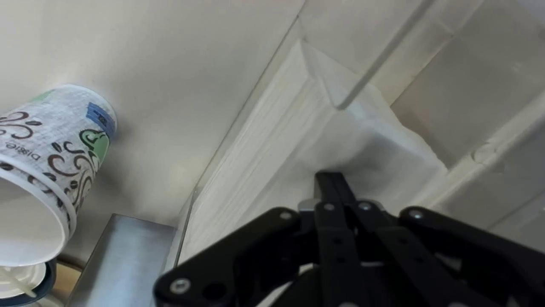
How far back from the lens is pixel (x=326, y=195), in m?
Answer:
0.141
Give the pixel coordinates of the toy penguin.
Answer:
toy penguin not visible
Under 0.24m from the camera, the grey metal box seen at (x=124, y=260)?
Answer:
nope
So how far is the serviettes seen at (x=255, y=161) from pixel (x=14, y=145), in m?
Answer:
0.138
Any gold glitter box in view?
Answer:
nope
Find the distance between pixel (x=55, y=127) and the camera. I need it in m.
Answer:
0.207
